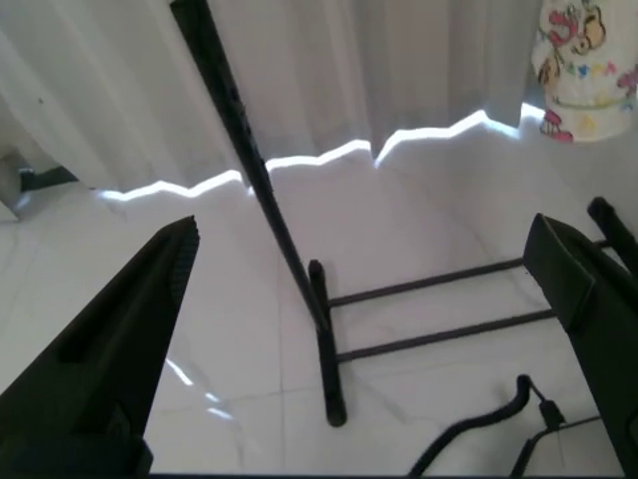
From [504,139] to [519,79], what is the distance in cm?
17.1

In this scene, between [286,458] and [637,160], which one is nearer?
[286,458]

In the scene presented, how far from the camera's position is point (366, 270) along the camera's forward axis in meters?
1.065

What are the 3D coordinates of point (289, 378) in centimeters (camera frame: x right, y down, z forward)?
(-6.5, 29.9, 92.8)

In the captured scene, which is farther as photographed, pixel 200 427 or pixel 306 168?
pixel 306 168

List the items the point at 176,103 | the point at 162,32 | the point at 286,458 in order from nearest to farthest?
the point at 286,458, the point at 162,32, the point at 176,103

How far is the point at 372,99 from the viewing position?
119.4 cm

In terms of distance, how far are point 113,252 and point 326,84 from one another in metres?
0.770

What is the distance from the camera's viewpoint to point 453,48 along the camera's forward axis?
1112mm

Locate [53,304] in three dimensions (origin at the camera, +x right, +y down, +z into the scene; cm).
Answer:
(-71.8, 17.5, 117.8)

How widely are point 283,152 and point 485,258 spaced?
0.669 m

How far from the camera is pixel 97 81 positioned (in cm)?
119.1

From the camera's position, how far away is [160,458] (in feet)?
2.820

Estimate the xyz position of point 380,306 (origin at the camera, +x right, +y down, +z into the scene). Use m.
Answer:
(0.142, 0.156, 0.997)

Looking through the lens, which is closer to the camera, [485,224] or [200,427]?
[200,427]

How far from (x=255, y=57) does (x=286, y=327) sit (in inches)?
27.15

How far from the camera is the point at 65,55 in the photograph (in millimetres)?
1133

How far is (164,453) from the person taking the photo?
87.2 cm

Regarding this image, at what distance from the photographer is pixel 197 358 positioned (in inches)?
39.11

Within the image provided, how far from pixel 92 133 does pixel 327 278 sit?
84.4 cm

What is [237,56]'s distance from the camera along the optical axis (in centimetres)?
111.8

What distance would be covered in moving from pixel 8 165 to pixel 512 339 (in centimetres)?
160.9

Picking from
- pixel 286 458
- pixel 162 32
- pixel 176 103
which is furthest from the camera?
pixel 176 103
